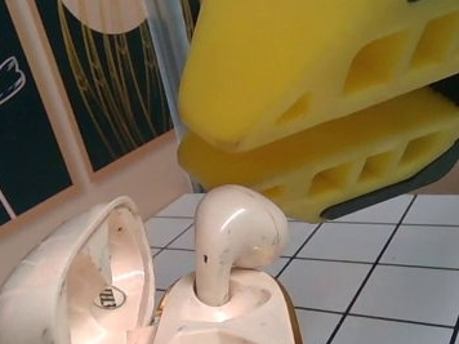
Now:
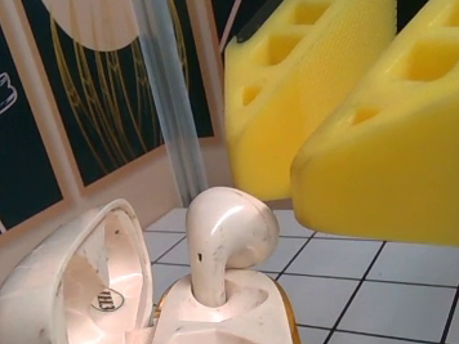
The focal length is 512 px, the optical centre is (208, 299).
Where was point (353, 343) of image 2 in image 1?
[367, 327]
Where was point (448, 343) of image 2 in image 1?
out of view
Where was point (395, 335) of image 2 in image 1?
[408, 319]
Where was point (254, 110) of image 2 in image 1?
moved
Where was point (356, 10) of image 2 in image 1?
out of view
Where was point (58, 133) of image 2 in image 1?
[67, 118]
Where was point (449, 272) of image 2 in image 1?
out of view
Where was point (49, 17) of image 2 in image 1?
out of view
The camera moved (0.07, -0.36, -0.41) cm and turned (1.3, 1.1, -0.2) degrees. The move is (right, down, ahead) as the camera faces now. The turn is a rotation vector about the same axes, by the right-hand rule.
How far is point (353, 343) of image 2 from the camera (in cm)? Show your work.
Same point in image 1: (367, 327)
Lens distortion: small
Corrected for the turn = (367, 327) rotated by (-1.3, -1.1, 0.2) degrees = (356, 339)
Disparity in y = 339 - 343 = -4 px, too small to triangulate
Depth by eye ~ 48.1 cm
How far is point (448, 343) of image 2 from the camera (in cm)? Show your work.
Same point in image 1: out of view, so can't triangulate
Depth by eye ~ 45.2 cm
